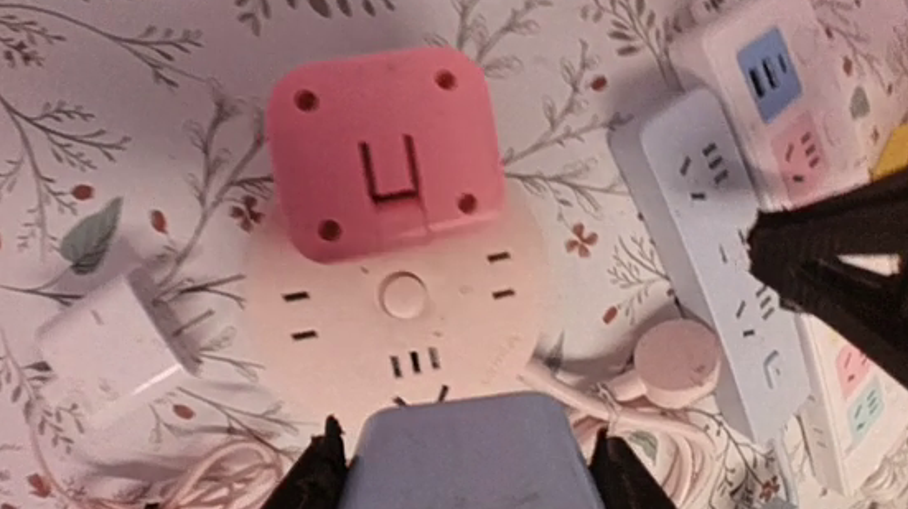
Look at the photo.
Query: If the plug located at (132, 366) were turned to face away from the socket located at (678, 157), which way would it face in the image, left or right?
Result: left
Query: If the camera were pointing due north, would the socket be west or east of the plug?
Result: east
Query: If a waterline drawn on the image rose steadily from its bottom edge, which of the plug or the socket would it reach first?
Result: the plug
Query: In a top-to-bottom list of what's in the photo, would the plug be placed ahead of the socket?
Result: no
